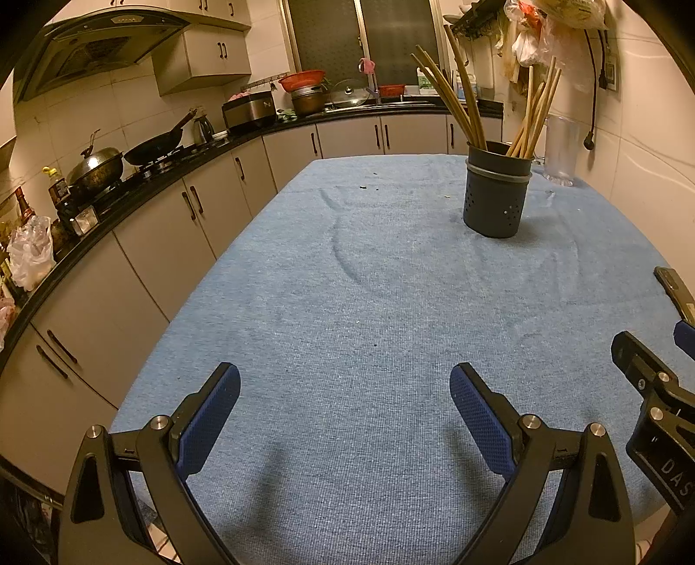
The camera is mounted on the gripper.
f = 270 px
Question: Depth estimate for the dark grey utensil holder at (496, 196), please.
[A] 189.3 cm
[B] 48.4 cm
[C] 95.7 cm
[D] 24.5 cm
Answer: [D]

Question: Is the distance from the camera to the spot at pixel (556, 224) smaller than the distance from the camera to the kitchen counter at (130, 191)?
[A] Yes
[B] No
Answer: [A]

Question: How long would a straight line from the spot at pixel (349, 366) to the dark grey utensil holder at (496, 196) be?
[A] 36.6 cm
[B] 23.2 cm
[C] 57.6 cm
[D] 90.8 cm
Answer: [B]

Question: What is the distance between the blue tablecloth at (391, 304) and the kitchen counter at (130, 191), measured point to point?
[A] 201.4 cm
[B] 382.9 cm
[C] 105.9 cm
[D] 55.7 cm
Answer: [C]

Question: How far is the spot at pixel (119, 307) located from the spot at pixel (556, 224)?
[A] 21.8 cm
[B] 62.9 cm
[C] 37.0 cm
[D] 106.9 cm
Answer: [D]

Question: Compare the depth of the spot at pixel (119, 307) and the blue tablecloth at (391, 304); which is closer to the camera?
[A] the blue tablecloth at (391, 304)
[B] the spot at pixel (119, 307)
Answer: [A]

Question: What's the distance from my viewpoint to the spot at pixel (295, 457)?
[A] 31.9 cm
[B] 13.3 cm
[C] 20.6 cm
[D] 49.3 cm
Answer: [B]

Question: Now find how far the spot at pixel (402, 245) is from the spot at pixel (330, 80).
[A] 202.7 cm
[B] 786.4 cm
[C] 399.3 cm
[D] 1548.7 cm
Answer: [A]

